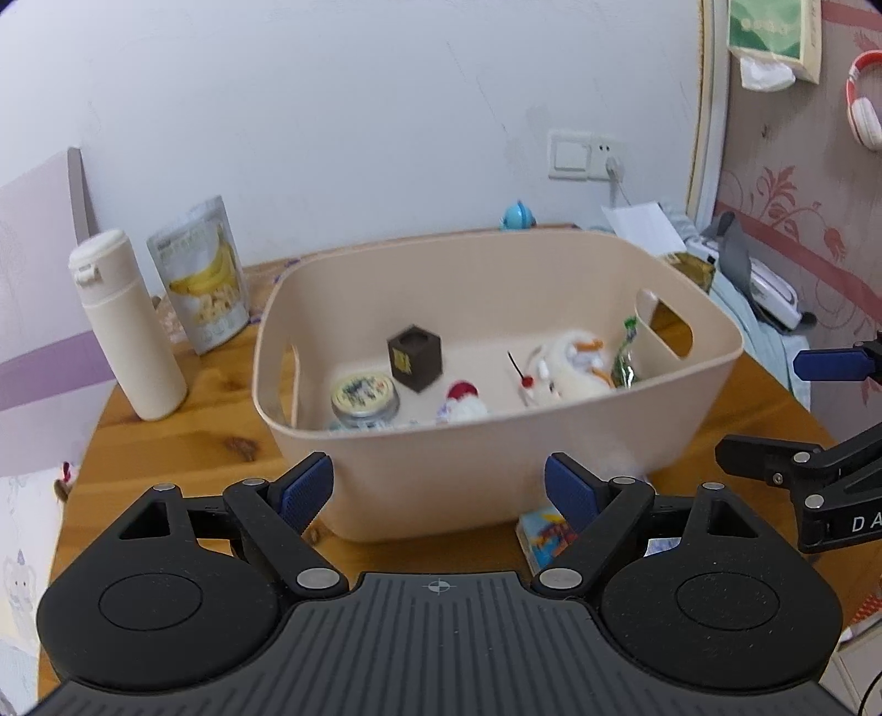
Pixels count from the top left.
To make the small green packet at (626,358) bump the dark brown cube at (415,357) by a sideways shove, should the shove go leftward or rightward, as the camera sees it?
Leftward

Which direction, left or right from the camera's perspective, does the white plush duck travel if someone pushes it directly away from the dark brown cube at (415,357)?
Right

Which half of the photo should I crop off to keep the banana snack bag at (204,276), left or right?
Right

If a sheet were pulled sideways across the picture so it covered the cream bottle at (130,325) before the white plush duck, which side would it come from, right or left?
Left

